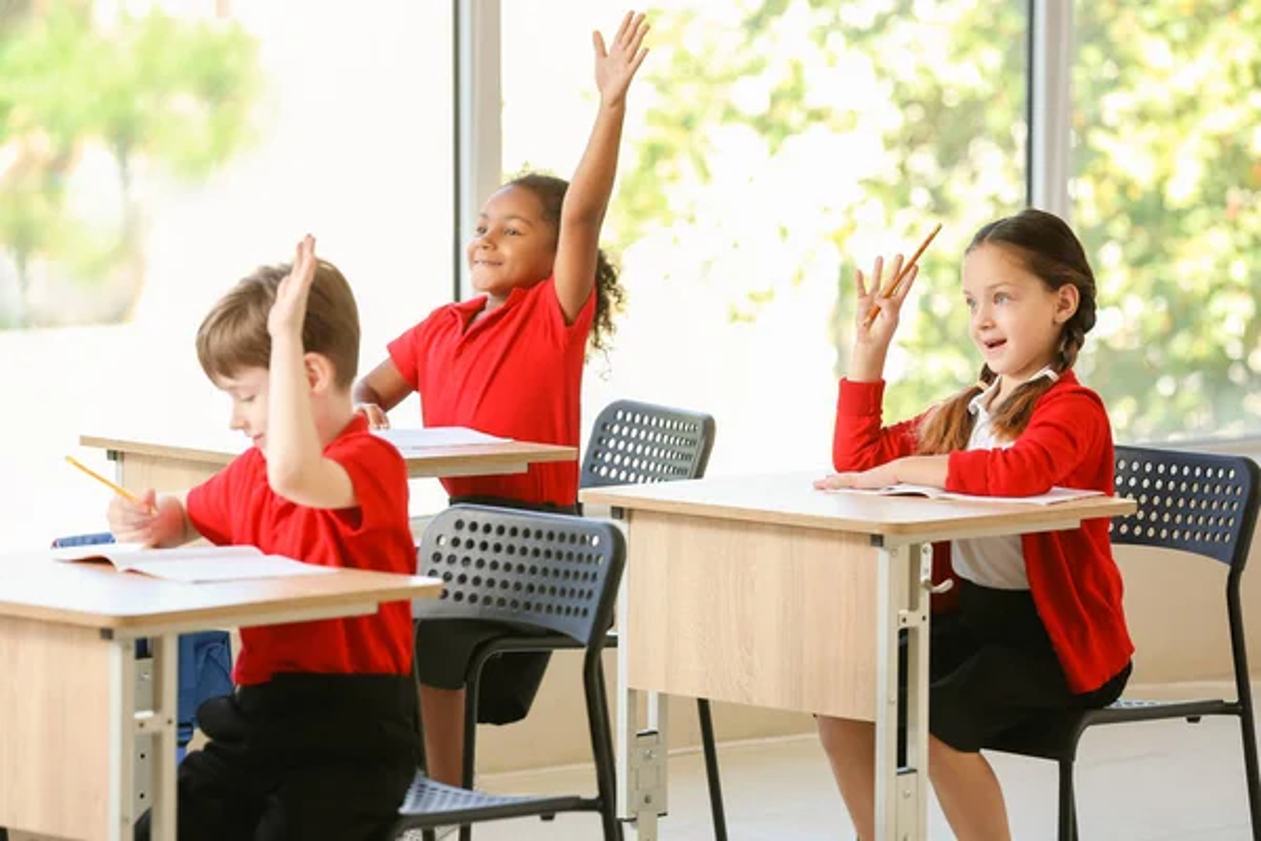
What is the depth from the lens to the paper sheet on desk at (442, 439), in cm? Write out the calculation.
Edges: (390, 443), (509, 440)
Actual size across the view ~ 19.6 cm
Apparent size = sqrt((509 - 390)**2 + (443 - 440)**2) = 119 px
Focal length ~ 3570 px
Depth = focal length * actual size / apparent size = 3570 * 19.6 / 119 = 588.0 cm
